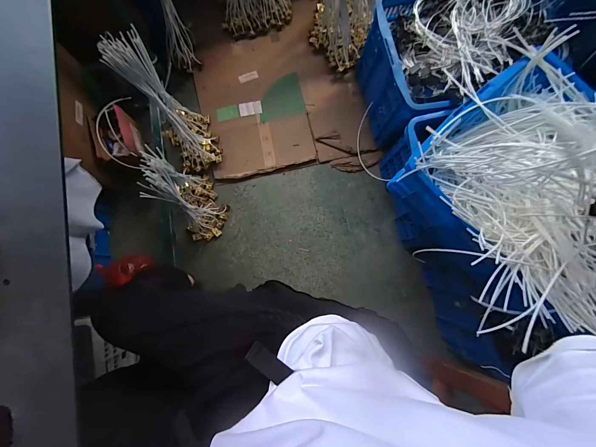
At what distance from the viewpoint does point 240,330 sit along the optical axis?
0.45m

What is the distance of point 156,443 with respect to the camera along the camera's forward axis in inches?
17.45

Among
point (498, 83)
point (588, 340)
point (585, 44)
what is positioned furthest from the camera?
point (585, 44)

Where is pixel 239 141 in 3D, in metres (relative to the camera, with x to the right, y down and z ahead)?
(-0.270, -0.375, 1.341)

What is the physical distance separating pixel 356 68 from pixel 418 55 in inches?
13.06

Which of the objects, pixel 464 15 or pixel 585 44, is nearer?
pixel 464 15

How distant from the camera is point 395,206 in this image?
122.2 cm

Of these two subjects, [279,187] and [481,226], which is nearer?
[481,226]

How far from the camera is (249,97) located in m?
1.39

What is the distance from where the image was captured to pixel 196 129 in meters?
1.31

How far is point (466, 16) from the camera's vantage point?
39.88 inches

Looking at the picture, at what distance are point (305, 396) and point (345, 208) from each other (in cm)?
105.2

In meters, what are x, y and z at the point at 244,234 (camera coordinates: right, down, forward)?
(-0.235, 0.047, 1.277)

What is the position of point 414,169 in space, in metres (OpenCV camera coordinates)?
(0.266, -0.123, 0.667)

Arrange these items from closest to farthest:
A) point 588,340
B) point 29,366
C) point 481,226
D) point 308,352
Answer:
point 588,340 → point 308,352 → point 29,366 → point 481,226

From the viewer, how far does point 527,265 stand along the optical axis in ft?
2.04

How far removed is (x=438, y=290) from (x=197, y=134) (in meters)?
1.20

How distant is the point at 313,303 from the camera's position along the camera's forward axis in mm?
630

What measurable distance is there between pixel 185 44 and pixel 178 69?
0.367 ft

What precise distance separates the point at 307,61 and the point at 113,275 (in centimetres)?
126.6

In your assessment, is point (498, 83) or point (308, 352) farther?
point (498, 83)

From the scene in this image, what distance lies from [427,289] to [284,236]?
627 mm

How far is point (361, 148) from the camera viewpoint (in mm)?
1317
